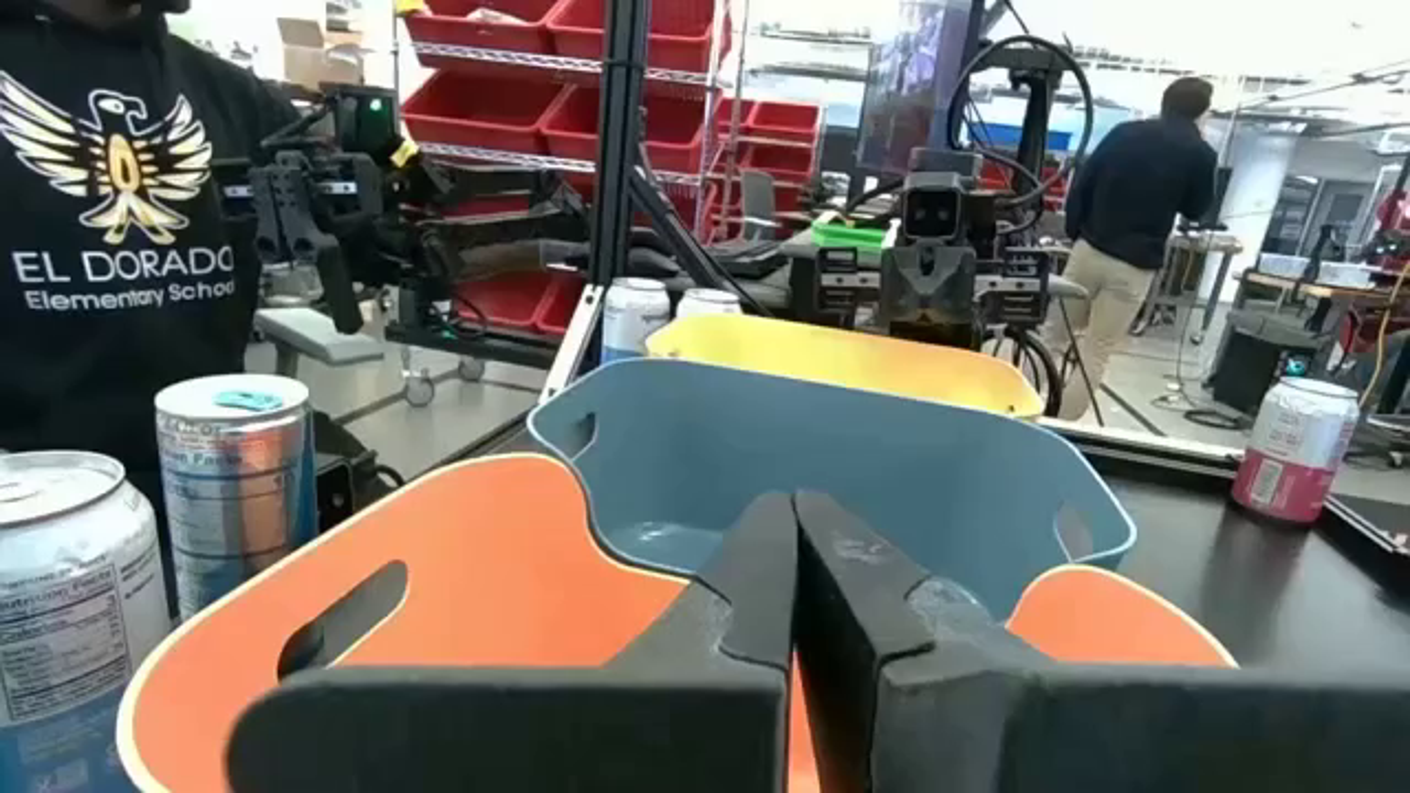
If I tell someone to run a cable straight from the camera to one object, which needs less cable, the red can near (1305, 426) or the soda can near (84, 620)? the soda can
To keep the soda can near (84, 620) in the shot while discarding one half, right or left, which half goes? right
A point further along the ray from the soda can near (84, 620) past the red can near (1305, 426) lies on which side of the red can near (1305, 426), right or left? right
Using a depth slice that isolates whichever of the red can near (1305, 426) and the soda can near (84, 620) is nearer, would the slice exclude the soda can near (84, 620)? no
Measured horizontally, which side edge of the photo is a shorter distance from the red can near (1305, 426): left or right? right
